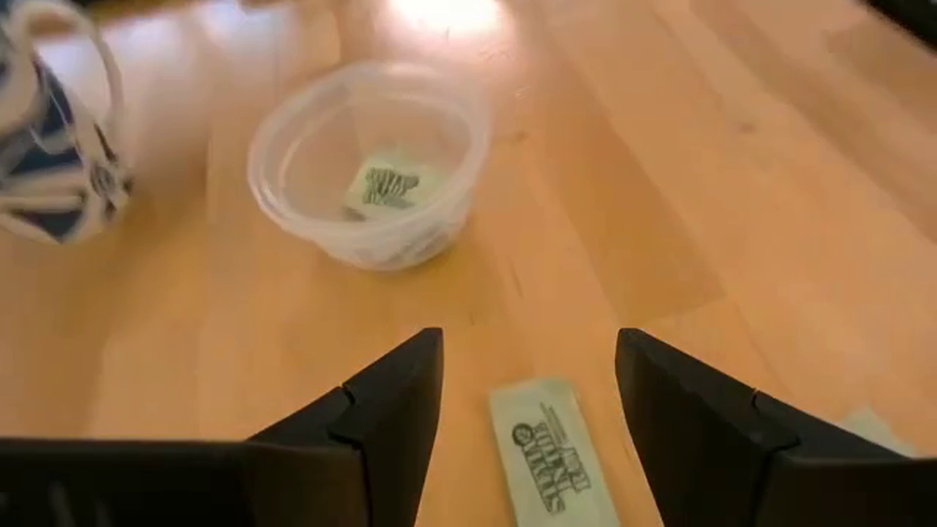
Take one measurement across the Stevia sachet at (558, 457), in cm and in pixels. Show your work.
Physical size: about 3.5 cm
Opposite edges: (504, 471), (594, 448)
Size in the image = sqrt((594 - 504)^2 + (471 - 448)^2) = 93 px
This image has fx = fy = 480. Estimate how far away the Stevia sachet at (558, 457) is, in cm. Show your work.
Depth = focal length * physical size / size in the image = 480 * 3.5 / 93 = 18.1 cm
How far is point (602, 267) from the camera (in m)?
0.223
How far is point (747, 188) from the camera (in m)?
0.239
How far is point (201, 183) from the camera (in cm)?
28.4
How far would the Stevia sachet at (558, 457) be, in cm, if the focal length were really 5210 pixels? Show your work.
Depth = focal length * physical size / size in the image = 5210 * 3.5 / 93 = 196.1 cm
